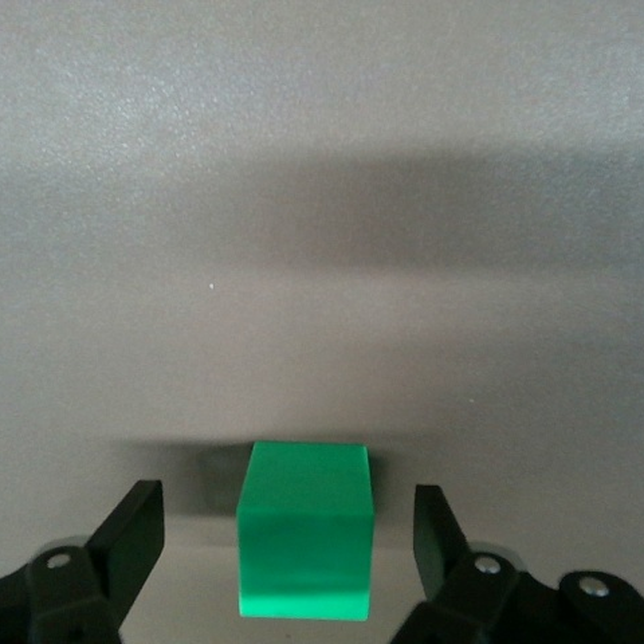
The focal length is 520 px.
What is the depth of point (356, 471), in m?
0.143
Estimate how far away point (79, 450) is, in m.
0.160
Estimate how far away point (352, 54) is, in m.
0.127
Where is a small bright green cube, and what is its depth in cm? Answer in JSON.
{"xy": [302, 548], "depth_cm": 12.8}
